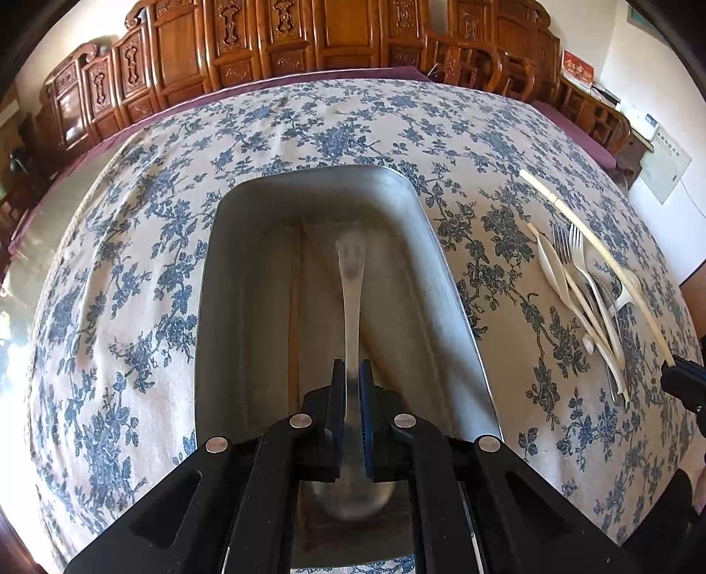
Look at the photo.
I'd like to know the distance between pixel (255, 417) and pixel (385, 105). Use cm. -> ~43.8 centimeters
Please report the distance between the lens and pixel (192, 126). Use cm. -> ~33.1 centimeters
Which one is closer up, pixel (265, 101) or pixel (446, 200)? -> pixel (446, 200)
